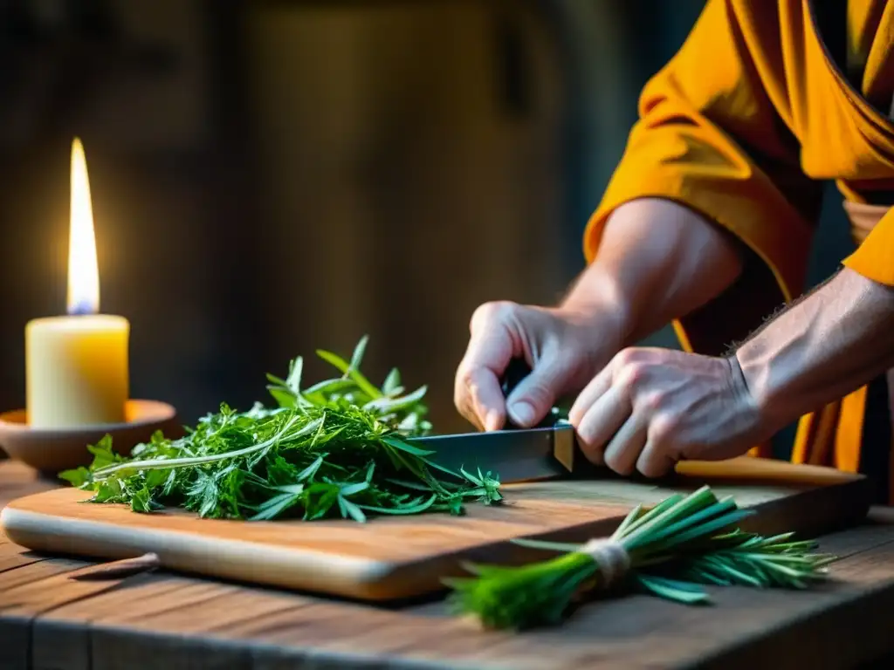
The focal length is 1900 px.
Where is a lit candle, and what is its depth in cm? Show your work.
Location: (79, 337)
Opposite edges: (73, 425), (79, 141)
Span in the image = √((79 - 73)² + (425 - 141)²) = 284 px
True span ≈ 16.0 cm
Distance from the camera = focal length · true span / span in the image = 1900 · 16.0 / 284 = 107.0 cm
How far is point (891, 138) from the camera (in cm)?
102.4
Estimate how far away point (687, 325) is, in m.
1.188
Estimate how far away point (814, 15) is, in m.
1.051
